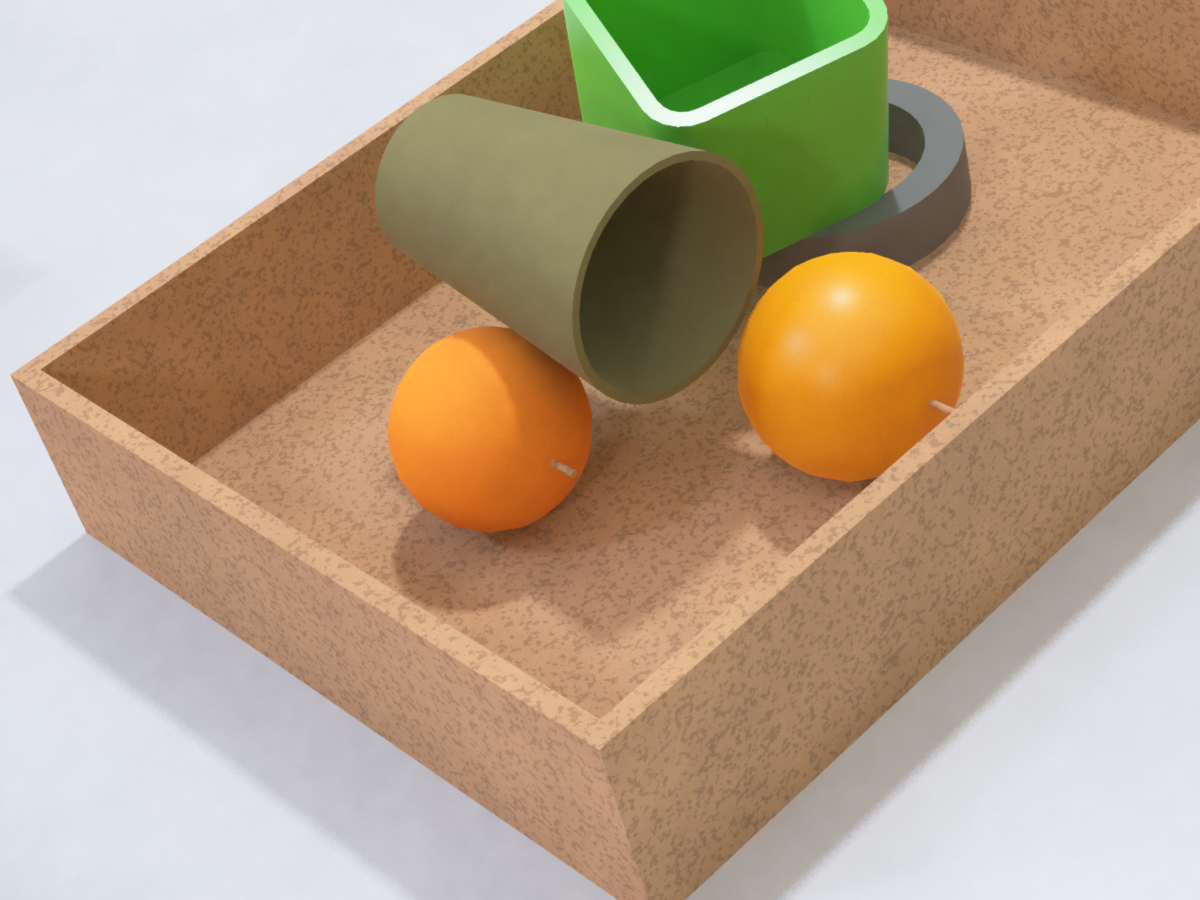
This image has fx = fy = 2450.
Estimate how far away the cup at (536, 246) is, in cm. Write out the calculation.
Physical size: about 13.1 cm
Edges: (376, 209), (751, 296)
Apparent size = sqrt((751 - 376)^2 + (296 - 209)^2) = 385 px
Depth = focal length * physical size / apparent size = 2450 * 13.1 / 385 = 83.4 cm
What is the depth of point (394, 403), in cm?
81.1
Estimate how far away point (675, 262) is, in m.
0.822
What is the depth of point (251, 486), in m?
0.884
